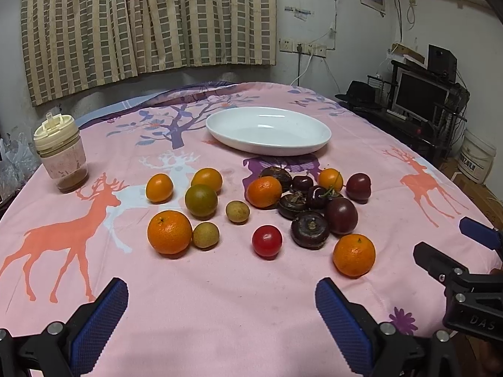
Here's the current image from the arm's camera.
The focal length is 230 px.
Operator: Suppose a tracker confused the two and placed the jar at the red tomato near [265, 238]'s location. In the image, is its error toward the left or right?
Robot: right
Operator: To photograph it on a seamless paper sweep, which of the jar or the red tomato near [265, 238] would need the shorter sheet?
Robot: the red tomato
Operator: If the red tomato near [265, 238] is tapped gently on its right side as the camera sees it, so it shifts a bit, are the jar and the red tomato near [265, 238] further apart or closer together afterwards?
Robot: closer together
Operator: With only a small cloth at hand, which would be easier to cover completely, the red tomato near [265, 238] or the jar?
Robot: the red tomato
